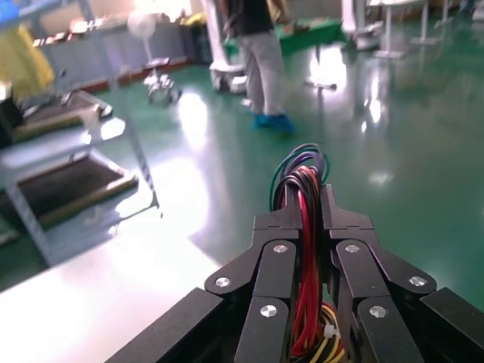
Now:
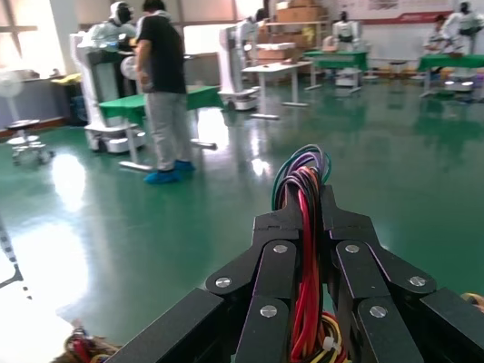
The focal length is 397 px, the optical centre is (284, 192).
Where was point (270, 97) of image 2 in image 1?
[394, 34]
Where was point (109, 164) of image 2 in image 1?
[230, 104]
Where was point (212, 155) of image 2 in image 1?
[331, 97]
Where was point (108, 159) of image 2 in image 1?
[229, 98]
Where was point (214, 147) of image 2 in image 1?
[334, 88]
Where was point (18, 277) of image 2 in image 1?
[155, 203]
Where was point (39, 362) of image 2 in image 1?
[182, 289]
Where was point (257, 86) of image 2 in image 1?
[381, 22]
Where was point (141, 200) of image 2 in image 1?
[261, 139]
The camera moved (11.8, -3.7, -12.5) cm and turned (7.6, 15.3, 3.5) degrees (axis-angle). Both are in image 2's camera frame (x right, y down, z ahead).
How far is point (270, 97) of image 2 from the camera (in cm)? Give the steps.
Match in image 1: (394, 34)
Lens distortion: small
With the camera's turn undone = (394, 34) rotated by (-7.6, -15.3, -3.5) degrees = (276, 94)
Parallax in x = 276 − 270 = 6 px, too small to triangulate
Estimated depth ≈ 712.9 cm
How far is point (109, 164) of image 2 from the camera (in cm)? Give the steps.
Match in image 1: (230, 104)
Lens distortion: small
With the camera's turn undone = (230, 104) rotated by (-7.6, -15.3, -3.5) degrees = (113, 161)
Parallax in x = 113 − 109 = 4 px, too small to triangulate
Estimated depth ≈ 420.3 cm
